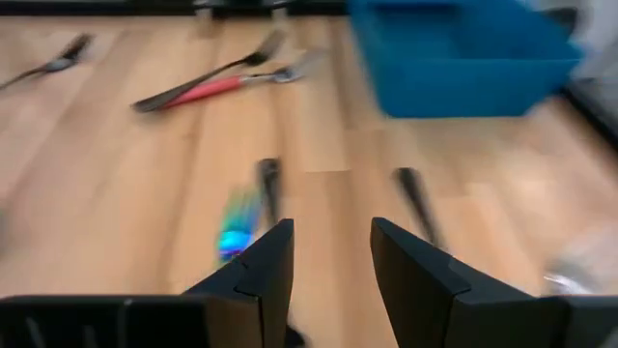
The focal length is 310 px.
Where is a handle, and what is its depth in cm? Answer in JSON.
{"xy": [224, 85], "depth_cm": 33.2}
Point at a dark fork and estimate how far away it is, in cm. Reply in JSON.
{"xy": [153, 102], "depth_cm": 30.3}
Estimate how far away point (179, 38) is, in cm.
41.2
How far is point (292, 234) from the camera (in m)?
0.090
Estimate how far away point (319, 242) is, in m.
0.224
